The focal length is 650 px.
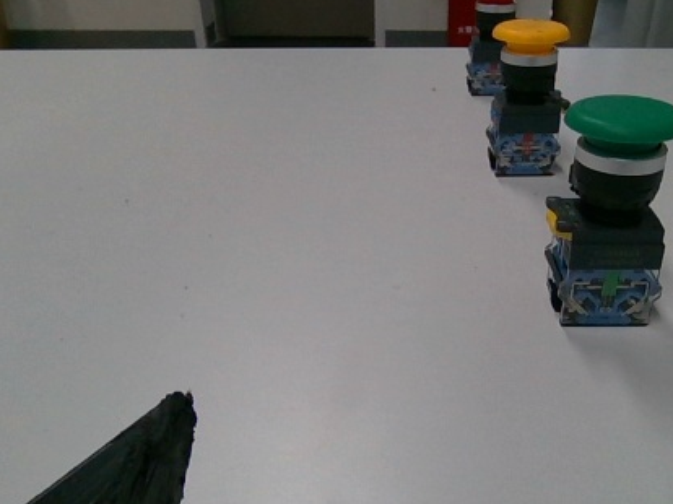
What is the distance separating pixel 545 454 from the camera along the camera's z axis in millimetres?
186

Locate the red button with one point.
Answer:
(493, 38)

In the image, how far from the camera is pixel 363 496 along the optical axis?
0.18 metres

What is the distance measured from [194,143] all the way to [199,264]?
153 mm

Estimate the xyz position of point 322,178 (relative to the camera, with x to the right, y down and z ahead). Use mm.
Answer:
(-7, -42, 369)

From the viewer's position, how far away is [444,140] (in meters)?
0.41

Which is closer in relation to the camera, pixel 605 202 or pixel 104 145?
pixel 605 202

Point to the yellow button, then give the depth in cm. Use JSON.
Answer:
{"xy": [529, 98], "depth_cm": 32.9}

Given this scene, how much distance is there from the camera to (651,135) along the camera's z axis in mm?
190

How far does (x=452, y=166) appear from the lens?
0.37 m

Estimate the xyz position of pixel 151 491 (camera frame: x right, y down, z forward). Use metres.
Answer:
(-0.024, 0.032, 0.088)

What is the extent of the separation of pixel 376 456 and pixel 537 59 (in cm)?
22.0

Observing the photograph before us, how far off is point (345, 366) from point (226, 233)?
0.388 feet

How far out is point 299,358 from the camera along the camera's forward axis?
9.21 inches

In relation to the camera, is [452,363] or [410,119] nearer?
[452,363]

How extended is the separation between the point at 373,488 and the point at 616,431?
7.8 centimetres

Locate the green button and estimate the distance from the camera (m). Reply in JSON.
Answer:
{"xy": [612, 212], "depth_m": 0.210}

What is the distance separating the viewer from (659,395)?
0.668ft

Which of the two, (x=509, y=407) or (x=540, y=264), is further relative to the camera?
(x=540, y=264)

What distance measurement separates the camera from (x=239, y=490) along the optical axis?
7.28 inches
